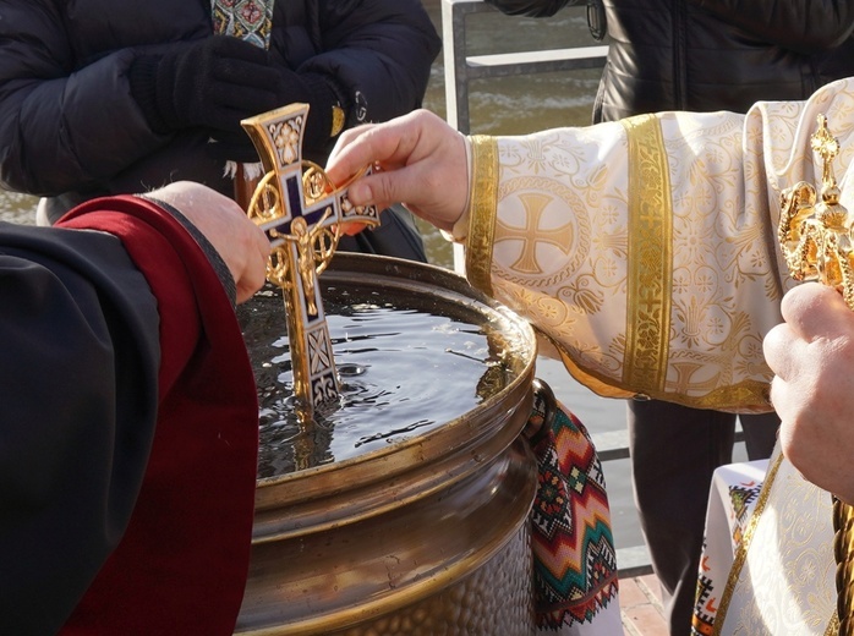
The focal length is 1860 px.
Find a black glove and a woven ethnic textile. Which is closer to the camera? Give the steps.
Black glove: at (204, 85), depth ≈ 224.0 cm
Woven ethnic textile: at (569, 522), depth ≈ 180.5 cm
Depths: 180.5 < 224.0
Answer: woven ethnic textile
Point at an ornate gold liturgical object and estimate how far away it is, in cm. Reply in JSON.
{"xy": [300, 244], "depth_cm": 170.9}
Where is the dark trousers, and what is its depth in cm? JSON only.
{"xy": [683, 486], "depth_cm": 265.0}
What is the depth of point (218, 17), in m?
2.339
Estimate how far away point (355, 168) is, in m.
1.819
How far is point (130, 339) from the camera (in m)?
1.392
